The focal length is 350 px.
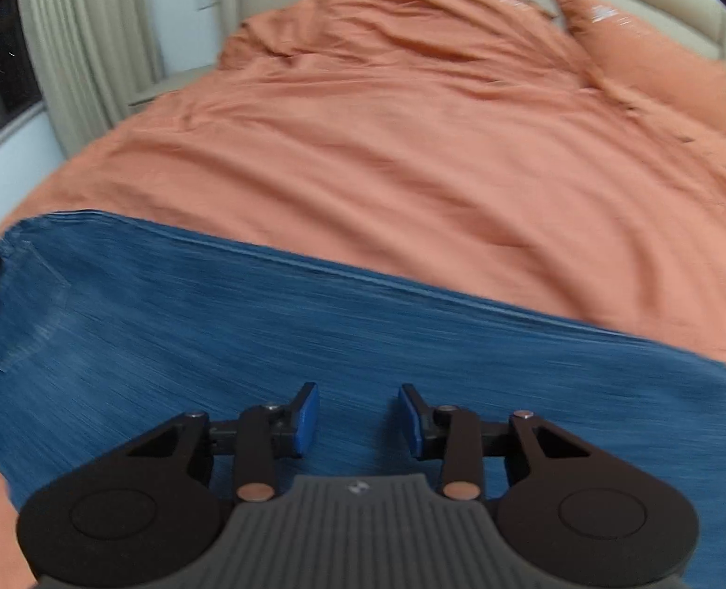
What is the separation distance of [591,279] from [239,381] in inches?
9.46

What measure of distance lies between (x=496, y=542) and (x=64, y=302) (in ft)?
1.077

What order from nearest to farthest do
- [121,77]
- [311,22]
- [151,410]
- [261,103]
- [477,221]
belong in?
[151,410]
[477,221]
[261,103]
[311,22]
[121,77]

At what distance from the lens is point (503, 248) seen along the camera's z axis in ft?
0.791

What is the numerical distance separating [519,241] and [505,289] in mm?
48

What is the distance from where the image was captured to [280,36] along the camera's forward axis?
68.0 cm

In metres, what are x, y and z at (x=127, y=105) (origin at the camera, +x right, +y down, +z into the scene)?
(-0.939, -0.772, 1.010)

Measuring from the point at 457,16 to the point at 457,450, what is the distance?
33.31 inches

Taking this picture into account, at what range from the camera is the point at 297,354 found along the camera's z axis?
0.624ft

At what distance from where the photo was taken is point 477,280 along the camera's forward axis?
22.4cm

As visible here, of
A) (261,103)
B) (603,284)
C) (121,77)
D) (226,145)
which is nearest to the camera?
(603,284)

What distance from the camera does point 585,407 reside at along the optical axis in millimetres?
159

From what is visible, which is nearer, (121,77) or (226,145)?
(226,145)

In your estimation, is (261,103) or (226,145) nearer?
(226,145)

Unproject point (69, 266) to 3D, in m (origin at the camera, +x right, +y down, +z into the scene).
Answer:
(-0.266, -0.029, 0.233)

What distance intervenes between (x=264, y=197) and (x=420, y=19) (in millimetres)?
647

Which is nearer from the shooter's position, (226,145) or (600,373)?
(600,373)

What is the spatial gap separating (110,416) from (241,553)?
18.0 cm

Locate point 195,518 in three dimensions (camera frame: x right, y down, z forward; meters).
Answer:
(-0.028, 0.037, 0.045)

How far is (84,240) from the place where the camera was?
241 mm

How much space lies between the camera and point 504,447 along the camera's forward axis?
8.4 centimetres

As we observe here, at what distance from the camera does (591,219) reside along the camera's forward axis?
257 millimetres

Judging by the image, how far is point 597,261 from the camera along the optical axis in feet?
0.722
